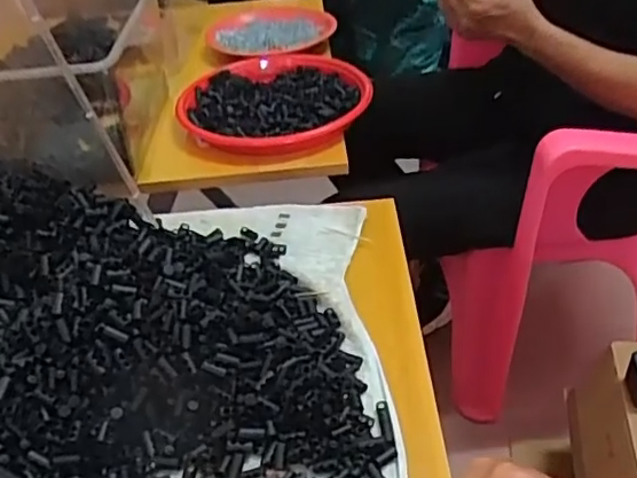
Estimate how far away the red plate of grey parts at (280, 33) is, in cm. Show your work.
Edge pixels: (207, 38), (337, 25)
Actual size ≈ 20.9 cm
Apparent size = √((337 − 207)² + (38 − 25)²) = 131 px
Focal length ≈ 670 px
Distance from the camera = focal length × actual size / apparent size = 670 × 20.9 / 131 = 106.9 cm
